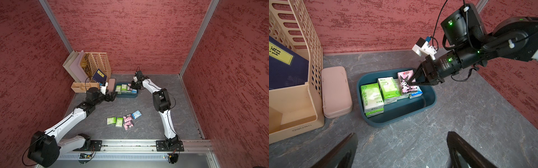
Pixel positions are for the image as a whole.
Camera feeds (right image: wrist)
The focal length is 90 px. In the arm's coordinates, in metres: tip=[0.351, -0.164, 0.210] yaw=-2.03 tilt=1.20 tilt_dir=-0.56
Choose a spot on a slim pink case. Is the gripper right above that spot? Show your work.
Slim pink case: pixel (336, 91)
Spot straight below the gripper: (382, 157)
Offset right in the picture ≈ -0.159 m
Offset up in the picture ≈ 0.141 m
Picture right, in the arm's axes = (cos(yaw), sin(yaw)) = (cos(-2.03), sin(-2.03)) = (-0.443, -0.896)
Picture up, in the arm's axes = (-sin(yaw), cos(yaw)) = (0.896, -0.443)
Move = offset right × picture right + offset up × picture up = -0.159 × (-0.443, -0.896) + 0.141 × (0.896, -0.443) = (0.197, 0.080) m
Goal = tip + move = (0.351, -0.164) + (0.197, 0.080) = (0.548, -0.084) m
Distance to move = √(0.197² + 0.080²) = 0.213 m
Lined up (within 0.02 m)? 0.213 ≥ 0.02, so no
